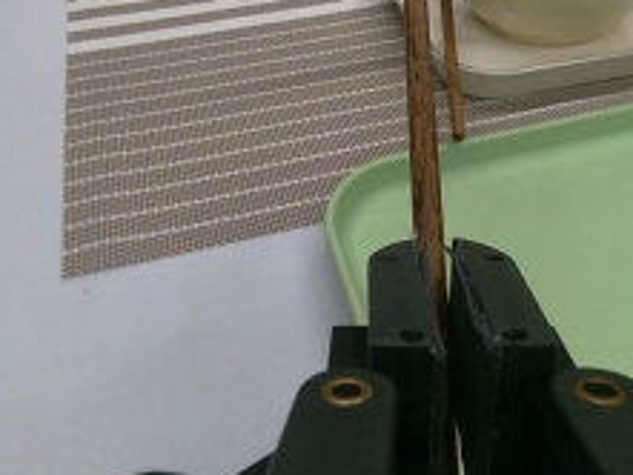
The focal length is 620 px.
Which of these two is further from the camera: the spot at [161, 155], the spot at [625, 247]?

the spot at [161, 155]

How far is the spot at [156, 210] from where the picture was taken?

24.5 cm

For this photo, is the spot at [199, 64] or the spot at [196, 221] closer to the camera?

the spot at [196, 221]

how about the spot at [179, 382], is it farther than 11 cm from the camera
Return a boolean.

true

